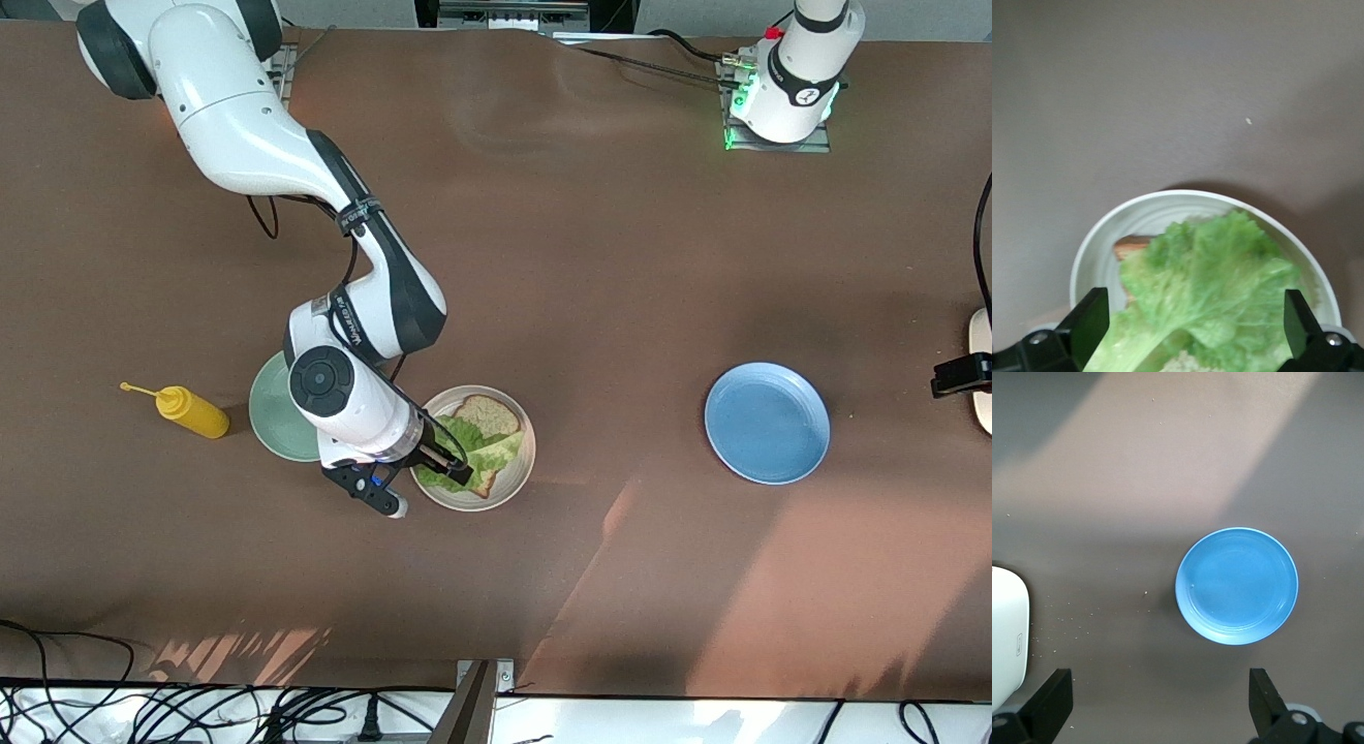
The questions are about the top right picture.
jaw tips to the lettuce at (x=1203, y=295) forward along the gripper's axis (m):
0.02
